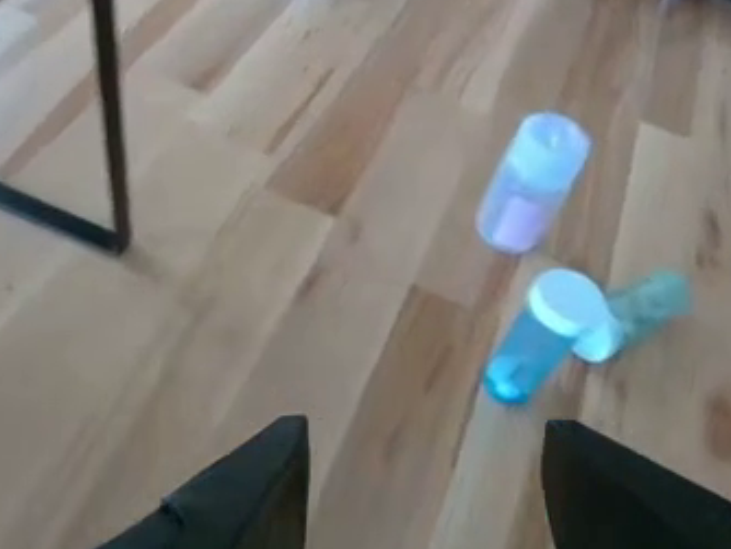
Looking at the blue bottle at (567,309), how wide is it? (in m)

0.023 m

